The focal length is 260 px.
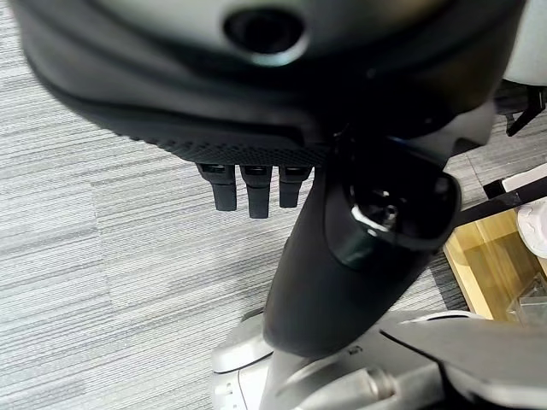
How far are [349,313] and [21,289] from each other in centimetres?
70.1

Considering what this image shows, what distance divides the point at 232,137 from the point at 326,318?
0.179 feet

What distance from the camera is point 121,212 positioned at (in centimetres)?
55.9

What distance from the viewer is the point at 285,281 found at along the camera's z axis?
8.1 centimetres

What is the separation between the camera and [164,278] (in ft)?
1.780

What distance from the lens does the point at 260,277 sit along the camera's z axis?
56.4 centimetres

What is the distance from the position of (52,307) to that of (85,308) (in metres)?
0.061

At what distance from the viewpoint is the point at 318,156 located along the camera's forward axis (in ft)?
0.241

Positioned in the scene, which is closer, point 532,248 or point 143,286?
point 532,248

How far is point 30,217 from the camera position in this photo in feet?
1.752

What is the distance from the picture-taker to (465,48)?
0.044m

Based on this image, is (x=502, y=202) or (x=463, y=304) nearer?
(x=502, y=202)

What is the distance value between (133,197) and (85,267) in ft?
0.553

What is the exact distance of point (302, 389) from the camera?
0.339 ft

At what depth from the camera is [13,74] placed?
592 mm

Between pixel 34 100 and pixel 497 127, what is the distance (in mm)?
1165

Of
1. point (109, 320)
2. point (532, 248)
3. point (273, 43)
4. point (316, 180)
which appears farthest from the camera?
point (109, 320)

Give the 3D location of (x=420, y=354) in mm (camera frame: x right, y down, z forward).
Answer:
(44, 44, 82)

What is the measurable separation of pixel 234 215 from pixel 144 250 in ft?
0.663

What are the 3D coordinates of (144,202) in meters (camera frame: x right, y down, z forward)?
(-0.306, -0.029, 0.569)

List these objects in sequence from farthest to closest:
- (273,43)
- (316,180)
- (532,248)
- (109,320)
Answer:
(109,320) > (532,248) > (316,180) > (273,43)

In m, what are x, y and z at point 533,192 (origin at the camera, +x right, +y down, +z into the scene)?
(0.339, -0.031, 0.345)

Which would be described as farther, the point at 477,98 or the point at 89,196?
the point at 89,196
